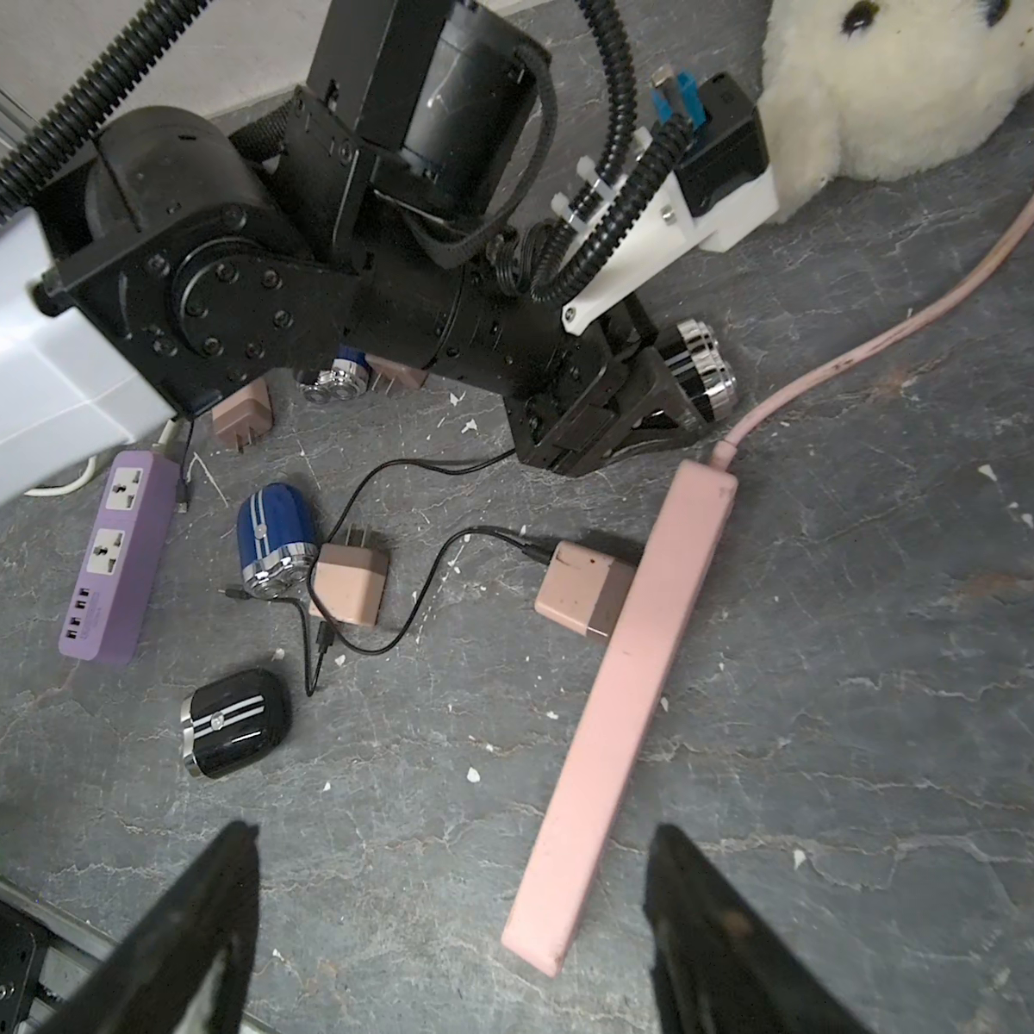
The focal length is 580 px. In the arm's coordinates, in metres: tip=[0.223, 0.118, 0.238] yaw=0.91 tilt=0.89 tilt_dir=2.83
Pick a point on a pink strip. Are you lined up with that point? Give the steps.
Pink strip: pixel (537, 935)
Where the gripper would land if lowered vertically: (628, 786)
Offset right in the image ≈ -0.044 m
Offset up in the image ≈ -0.058 m
Image right, in the arm's axes = (cos(yaw), sin(yaw)) = (cos(0.91), sin(0.91)) = (0.614, 0.790)
Image up, in the arm's axes = (-sin(yaw), cos(yaw)) = (-0.790, 0.614)
Move = offset right × image right + offset up × image up = -0.044 × (0.614, 0.790) + (-0.058) × (-0.790, 0.614) = (0.019, -0.070) m
New position = tip + move = (0.223, 0.118) + (0.019, -0.070) = (0.242, 0.048) m
Distance to move = √(0.019² + (-0.070)²) = 0.073 m
Lined up (within 0.02 m)? 0.073 ≥ 0.02, so no
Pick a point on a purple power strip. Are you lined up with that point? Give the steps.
Purple power strip: pixel (135, 511)
Where the gripper would land if lowered vertically: (628, 786)
Offset right in the image ≈ -0.359 m
Offset up in the image ≈ 0.174 m
Image right, in the arm's axes = (cos(yaw), sin(yaw)) = (cos(0.91), sin(0.91)) = (0.614, 0.790)
Image up, in the arm's axes = (-sin(yaw), cos(yaw)) = (-0.790, 0.614)
Move = offset right × image right + offset up × image up = -0.359 × (0.614, 0.790) + 0.174 × (-0.790, 0.614) = (-0.358, -0.177) m
New position = tip + move = (0.223, 0.118) + (-0.358, -0.177) = (-0.135, -0.059) m
Distance to move = √((-0.358)² + (-0.177)²) = 0.399 m
Lined up (within 0.02 m)? 0.399 ≥ 0.02, so no
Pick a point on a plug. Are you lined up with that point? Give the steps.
Plug: pixel (588, 579)
Where the gripper would land if lowered vertically: (628, 786)
Offset right in the image ≈ -0.013 m
Offset up in the image ≈ 0.091 m
Image right, in the arm's axes = (cos(yaw), sin(yaw)) = (cos(0.91), sin(0.91)) = (0.614, 0.790)
Image up, in the arm's axes = (-sin(yaw), cos(yaw)) = (-0.790, 0.614)
Move = offset right × image right + offset up × image up = -0.013 × (0.614, 0.790) + 0.091 × (-0.790, 0.614) = (-0.080, 0.046) m
New position = tip + move = (0.223, 0.118) + (-0.080, 0.046) = (0.143, 0.164) m
Distance to move = √((-0.080)² + 0.046²) = 0.092 m
Lined up (within 0.02 m)? 0.092 ≥ 0.02, so no
